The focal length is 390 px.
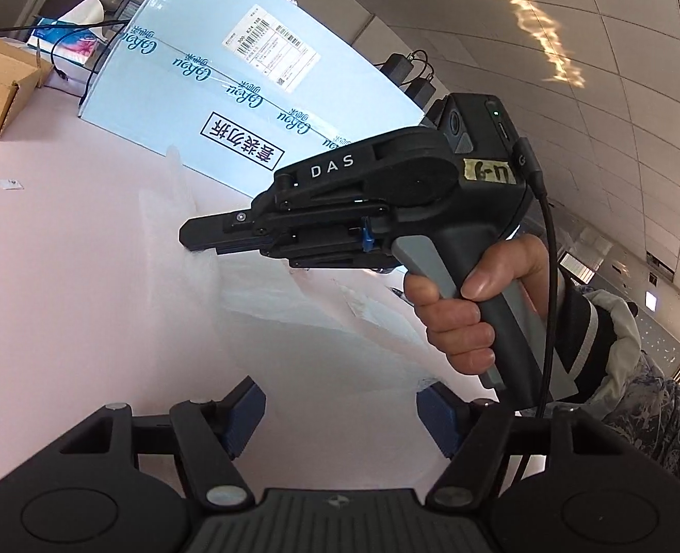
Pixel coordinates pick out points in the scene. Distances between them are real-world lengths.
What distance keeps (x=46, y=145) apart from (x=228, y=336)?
0.890 ft

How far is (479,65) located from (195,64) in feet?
13.79

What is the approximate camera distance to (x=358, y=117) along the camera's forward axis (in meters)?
0.59

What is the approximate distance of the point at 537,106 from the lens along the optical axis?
358.5 cm

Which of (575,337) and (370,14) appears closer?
(575,337)

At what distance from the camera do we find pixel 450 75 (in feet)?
14.74

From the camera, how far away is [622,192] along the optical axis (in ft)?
11.90

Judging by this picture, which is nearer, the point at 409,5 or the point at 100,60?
the point at 100,60

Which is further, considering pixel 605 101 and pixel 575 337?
pixel 605 101

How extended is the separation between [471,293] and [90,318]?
0.19 meters

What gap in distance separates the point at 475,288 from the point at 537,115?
15.156 feet

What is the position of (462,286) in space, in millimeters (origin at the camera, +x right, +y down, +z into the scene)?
(64, 5, 194)

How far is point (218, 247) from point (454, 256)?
135 mm

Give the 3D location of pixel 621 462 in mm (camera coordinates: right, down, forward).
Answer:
(59, 38, 58)

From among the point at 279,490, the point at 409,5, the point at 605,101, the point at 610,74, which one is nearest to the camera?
the point at 279,490

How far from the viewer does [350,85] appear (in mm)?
553

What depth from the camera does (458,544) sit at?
4.6 cm

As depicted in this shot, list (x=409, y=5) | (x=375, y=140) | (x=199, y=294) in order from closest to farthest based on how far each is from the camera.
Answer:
(x=375, y=140) < (x=199, y=294) < (x=409, y=5)

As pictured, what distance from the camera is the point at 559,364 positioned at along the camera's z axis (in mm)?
183

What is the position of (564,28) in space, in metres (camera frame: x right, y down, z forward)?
(1.639, -1.839, 2.047)

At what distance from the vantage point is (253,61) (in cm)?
47.3

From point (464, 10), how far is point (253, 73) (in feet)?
10.96

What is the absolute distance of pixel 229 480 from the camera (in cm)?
6.4
